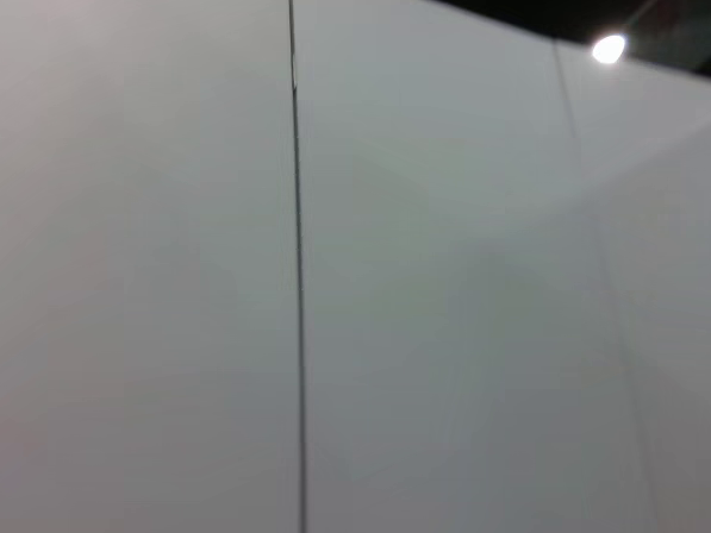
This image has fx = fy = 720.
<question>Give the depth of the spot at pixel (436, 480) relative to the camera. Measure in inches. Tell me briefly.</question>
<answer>Looking through the camera, the spot at pixel (436, 480) is about 26.8 inches away.</answer>
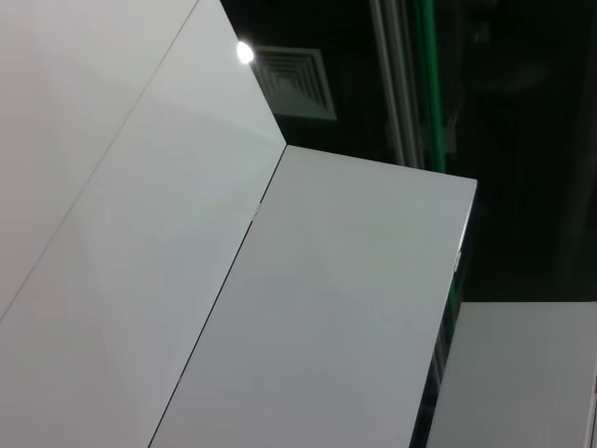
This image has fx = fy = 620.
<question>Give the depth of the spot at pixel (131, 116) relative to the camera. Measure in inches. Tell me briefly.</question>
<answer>Looking through the camera, the spot at pixel (131, 116) is about 34.6 inches away.</answer>
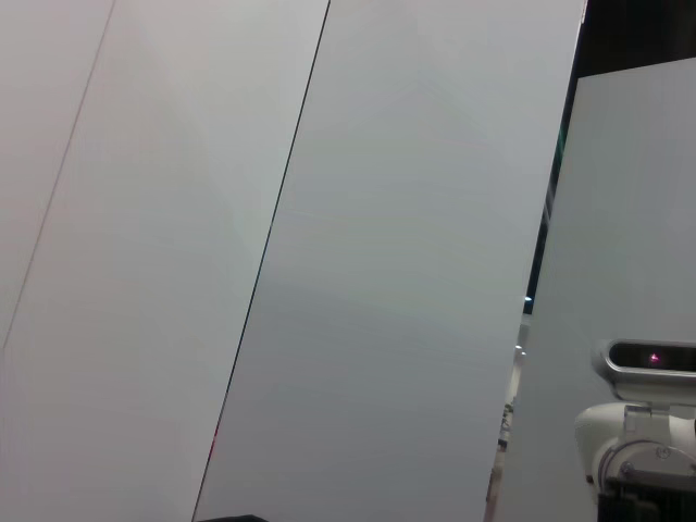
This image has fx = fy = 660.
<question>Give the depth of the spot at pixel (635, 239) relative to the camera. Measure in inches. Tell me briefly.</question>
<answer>Looking through the camera, the spot at pixel (635, 239) is about 57.2 inches away.</answer>
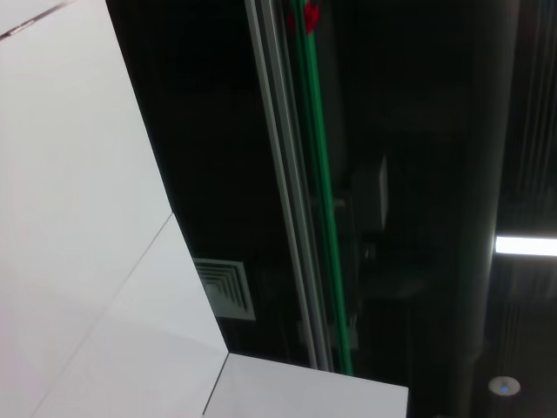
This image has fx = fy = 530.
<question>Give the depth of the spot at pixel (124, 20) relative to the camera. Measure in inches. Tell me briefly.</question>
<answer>Looking through the camera, the spot at pixel (124, 20) is about 92.5 inches away.</answer>
